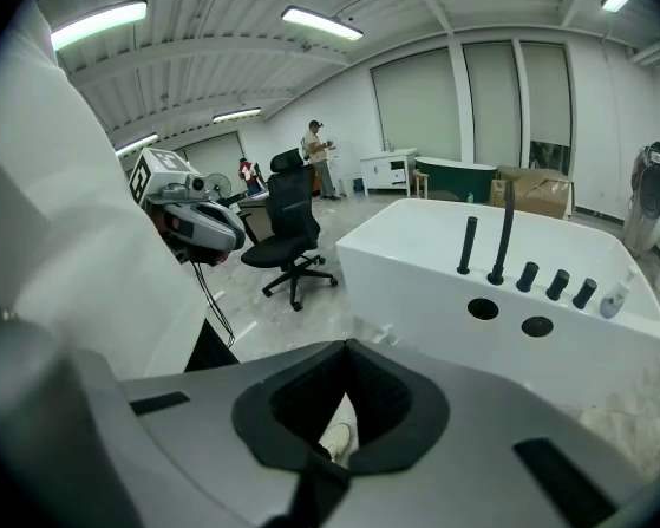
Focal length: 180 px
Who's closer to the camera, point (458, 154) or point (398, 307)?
Point (398, 307), I think.
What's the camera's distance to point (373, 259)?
0.74m from the camera.
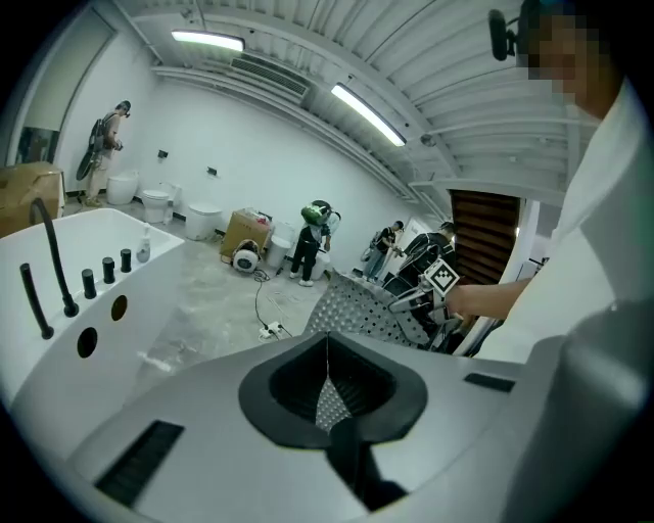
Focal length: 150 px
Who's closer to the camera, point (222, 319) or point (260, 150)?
Point (222, 319), I think.
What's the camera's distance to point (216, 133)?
1.92m from the camera.
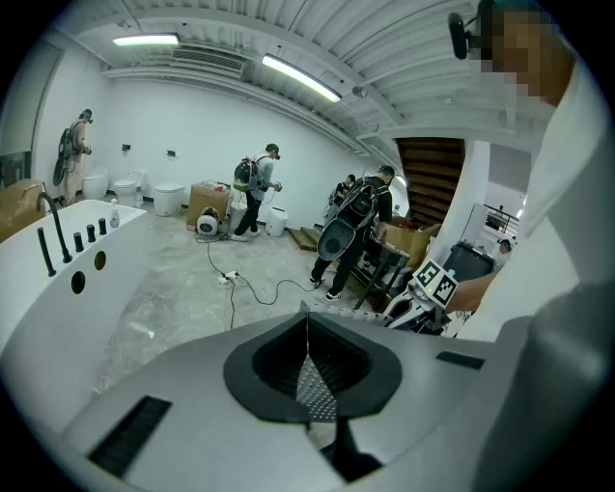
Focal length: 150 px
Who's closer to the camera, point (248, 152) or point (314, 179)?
Point (248, 152), I think.
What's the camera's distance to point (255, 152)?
2.59m from the camera.
